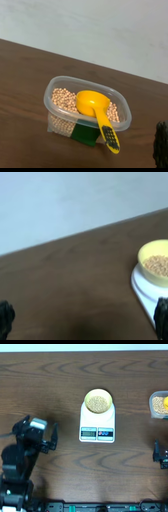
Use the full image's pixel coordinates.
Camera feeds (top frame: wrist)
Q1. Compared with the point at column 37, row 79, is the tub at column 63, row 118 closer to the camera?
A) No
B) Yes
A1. B) Yes

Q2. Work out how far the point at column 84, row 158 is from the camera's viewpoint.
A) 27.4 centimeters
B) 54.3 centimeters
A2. A) 27.4 centimeters

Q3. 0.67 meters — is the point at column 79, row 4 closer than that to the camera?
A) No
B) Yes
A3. B) Yes

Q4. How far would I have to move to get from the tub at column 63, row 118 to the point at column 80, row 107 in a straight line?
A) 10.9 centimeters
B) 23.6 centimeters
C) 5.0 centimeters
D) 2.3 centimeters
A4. C) 5.0 centimeters

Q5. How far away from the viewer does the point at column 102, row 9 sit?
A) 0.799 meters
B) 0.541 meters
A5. B) 0.541 meters

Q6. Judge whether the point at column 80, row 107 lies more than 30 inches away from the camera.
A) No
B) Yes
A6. A) No

